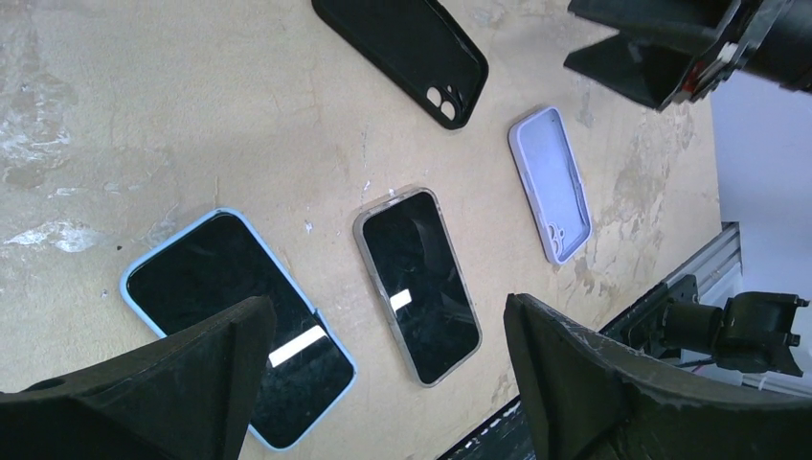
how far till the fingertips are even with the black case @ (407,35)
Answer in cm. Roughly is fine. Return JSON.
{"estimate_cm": 24}

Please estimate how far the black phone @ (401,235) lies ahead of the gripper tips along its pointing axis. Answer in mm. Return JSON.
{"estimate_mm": 127}

